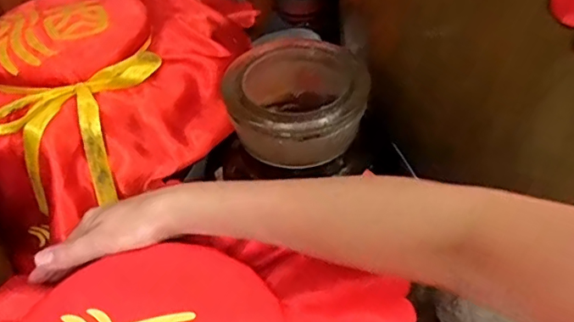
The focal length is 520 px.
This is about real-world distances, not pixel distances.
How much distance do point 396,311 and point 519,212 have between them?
0.433ft

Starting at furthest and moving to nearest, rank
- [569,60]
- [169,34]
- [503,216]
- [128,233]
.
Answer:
[169,34]
[569,60]
[128,233]
[503,216]

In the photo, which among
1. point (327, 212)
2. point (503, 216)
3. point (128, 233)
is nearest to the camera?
point (503, 216)

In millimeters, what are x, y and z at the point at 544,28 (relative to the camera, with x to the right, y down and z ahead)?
(207, -106, 414)

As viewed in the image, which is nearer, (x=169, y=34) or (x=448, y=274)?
(x=448, y=274)

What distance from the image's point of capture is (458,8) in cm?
47.4

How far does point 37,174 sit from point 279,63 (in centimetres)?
27.4

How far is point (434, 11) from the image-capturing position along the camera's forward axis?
50.1cm

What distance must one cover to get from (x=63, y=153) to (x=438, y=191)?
1.259ft

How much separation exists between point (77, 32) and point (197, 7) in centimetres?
16.2

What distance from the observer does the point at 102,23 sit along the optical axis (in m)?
0.58

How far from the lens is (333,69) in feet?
1.73

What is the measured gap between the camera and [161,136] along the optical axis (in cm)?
56.0

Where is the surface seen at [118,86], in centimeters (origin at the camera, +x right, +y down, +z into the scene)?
(-18.0, -8.0, 55.2)

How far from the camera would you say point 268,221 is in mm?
357

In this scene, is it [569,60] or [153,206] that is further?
[569,60]

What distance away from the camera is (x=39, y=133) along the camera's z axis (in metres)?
0.51

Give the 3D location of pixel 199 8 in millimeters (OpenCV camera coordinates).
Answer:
(-114, -198, 673)

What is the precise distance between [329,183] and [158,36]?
0.35m

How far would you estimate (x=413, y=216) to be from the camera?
31.2 centimetres

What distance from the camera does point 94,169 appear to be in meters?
0.54

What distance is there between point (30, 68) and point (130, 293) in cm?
30.5

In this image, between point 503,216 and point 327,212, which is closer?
point 503,216
